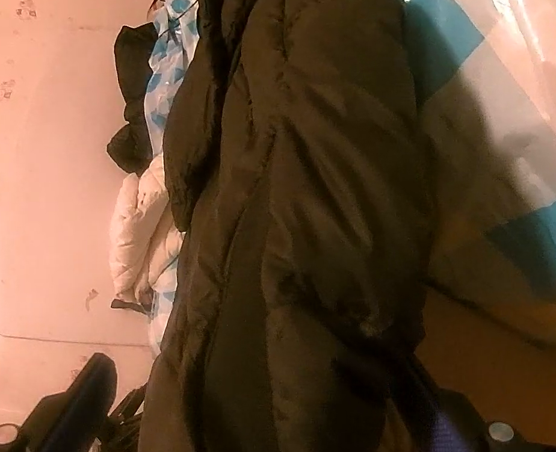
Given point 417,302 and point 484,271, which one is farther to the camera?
point 484,271

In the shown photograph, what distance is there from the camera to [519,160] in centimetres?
10.2

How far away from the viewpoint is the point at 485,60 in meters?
0.095

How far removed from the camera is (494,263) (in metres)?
0.144

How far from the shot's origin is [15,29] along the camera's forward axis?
1.248 metres

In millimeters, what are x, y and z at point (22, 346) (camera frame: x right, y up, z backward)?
(-768, -350, -884)

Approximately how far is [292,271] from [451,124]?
8.5cm

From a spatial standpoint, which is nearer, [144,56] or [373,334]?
[373,334]

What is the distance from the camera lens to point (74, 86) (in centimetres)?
123.0

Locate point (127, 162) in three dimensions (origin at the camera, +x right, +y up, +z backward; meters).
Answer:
(-0.467, 0.207, -1.091)

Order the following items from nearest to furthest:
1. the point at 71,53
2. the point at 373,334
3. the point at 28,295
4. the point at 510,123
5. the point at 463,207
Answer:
the point at 373,334, the point at 510,123, the point at 463,207, the point at 28,295, the point at 71,53

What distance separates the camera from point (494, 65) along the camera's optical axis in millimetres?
93

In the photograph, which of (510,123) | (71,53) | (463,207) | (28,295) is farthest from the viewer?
(71,53)

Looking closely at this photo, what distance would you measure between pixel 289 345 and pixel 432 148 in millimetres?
96

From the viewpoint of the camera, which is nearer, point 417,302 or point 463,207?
point 417,302

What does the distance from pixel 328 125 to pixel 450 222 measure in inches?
3.47

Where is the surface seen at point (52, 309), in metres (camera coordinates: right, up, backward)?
(-0.680, -0.240, -0.953)

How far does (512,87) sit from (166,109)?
0.927 m

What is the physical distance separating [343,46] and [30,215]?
1.242m

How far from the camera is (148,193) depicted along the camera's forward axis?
0.784 metres

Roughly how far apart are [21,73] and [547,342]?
5.751 feet

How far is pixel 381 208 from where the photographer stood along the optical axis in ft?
0.252

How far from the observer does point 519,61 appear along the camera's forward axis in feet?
0.274
